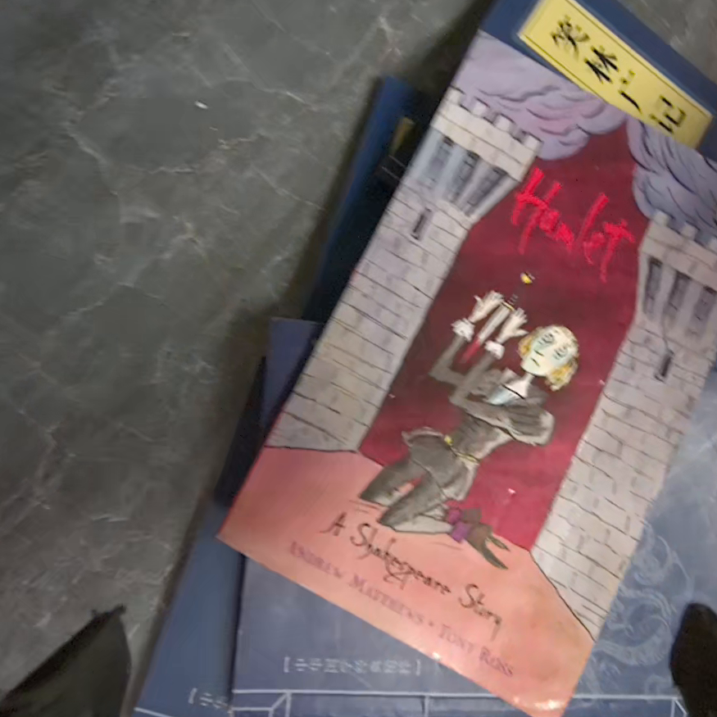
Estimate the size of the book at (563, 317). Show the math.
Actual span ≈ 25.6 cm
Edges: (389, 633), (697, 74)
Span in the image = sqrt((697 - 389)^2 + (633 - 74)^2) = 638 px
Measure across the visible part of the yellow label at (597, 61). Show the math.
Actual span ≈ 9.3 cm
Edges: (534, 8), (697, 145)
Span in the image = sqrt((697 - 534)^2 + (145 - 8)^2) = 213 px
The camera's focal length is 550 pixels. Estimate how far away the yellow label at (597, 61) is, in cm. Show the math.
Depth = focal length * actual span / span in the image = 550 * 9.3 / 213 = 24.0 cm
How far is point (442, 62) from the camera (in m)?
0.255
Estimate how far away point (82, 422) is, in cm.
20.8
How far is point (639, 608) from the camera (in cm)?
21.3
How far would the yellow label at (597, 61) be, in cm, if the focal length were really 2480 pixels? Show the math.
Depth = focal length * actual span / span in the image = 2480 * 9.3 / 213 = 108.3 cm
